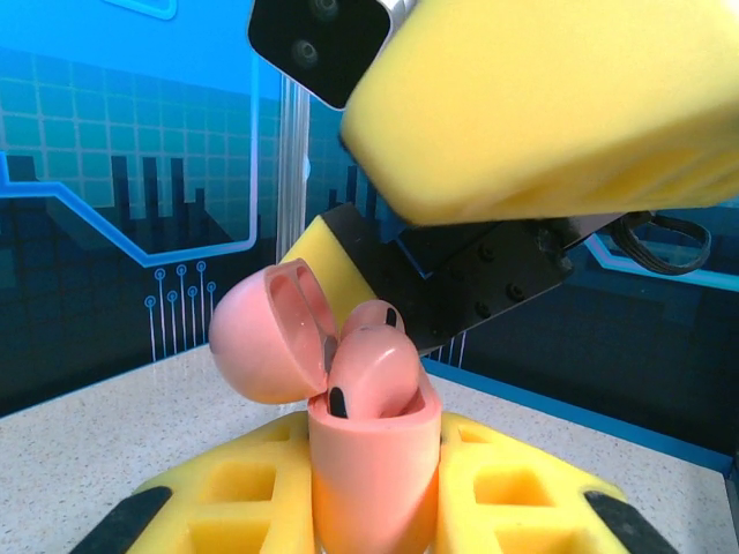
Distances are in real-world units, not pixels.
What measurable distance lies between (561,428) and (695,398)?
173 mm

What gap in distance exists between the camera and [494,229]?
13.4cm

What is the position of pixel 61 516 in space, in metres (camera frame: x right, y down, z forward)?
(-0.264, 0.206, 0.382)

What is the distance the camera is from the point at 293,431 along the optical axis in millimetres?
78

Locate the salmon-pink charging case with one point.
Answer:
[372,468]

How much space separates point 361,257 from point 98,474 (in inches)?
16.89

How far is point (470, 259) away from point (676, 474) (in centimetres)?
51.9

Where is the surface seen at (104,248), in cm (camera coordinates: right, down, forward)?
(-35.4, -3.7, 59.6)

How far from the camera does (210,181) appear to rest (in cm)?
71.5

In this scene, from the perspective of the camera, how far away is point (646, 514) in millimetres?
434

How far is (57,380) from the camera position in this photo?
0.578 metres

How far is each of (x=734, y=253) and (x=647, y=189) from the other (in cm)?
59.8

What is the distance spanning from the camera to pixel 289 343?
0.212 ft

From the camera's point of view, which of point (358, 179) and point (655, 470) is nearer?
point (655, 470)

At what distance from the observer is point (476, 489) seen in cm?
6.6

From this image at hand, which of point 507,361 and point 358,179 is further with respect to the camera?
point 358,179

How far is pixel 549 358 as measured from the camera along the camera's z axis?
0.655 meters

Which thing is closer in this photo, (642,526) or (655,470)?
(642,526)
